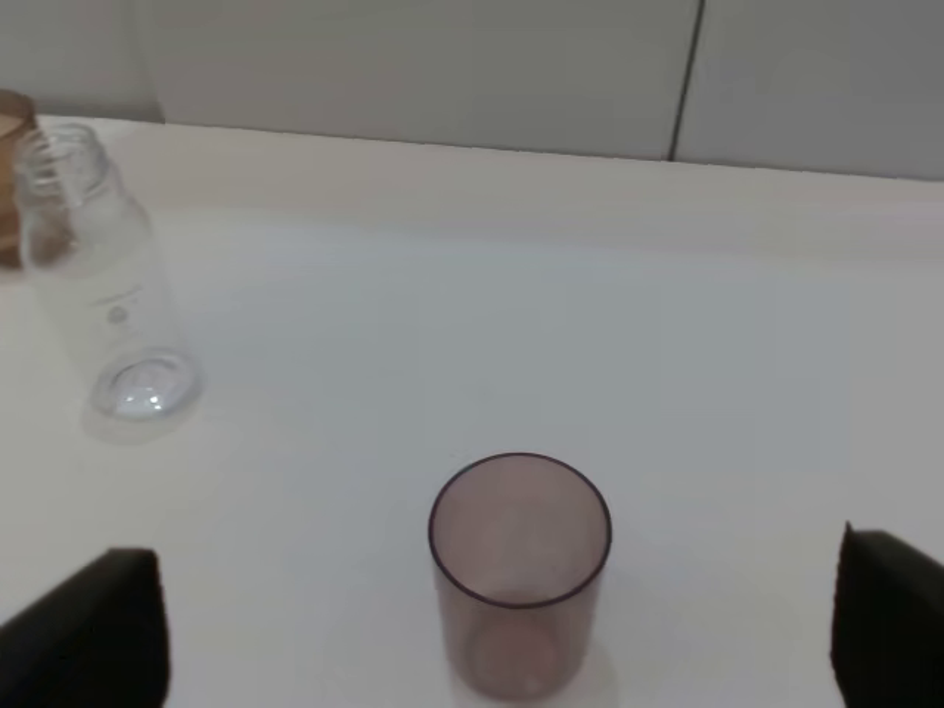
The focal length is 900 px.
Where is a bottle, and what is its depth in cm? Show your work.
Position in the image: (90, 257)
Endpoints: (43, 129), (151, 418)
Size in pixels = √((151 − 43)² + (418 − 129)²) = 309 px
Actual size ≈ 15.7 cm
Distance from the camera = focal length × actual size / size in pixels = 900 × 15.7 / 309 = 45.7 cm
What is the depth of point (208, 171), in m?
0.662
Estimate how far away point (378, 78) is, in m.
0.684
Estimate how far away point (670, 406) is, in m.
0.496
